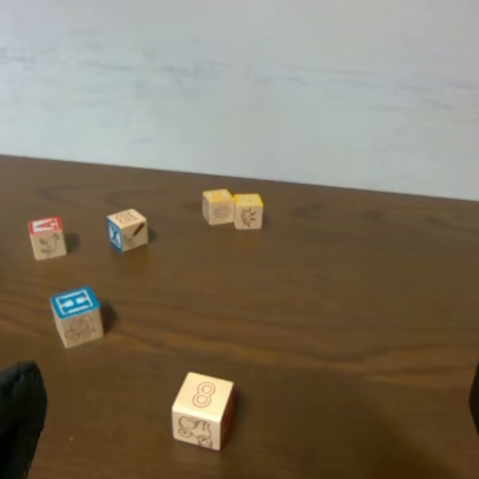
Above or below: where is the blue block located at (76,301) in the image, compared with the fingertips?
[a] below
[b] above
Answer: [b]
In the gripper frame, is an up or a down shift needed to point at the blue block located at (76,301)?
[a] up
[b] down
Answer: [b]
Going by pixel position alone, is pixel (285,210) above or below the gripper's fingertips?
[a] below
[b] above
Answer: [b]
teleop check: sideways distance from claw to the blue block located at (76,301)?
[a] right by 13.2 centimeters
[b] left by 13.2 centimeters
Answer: [b]
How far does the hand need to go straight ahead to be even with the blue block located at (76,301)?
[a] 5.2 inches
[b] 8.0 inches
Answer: [b]
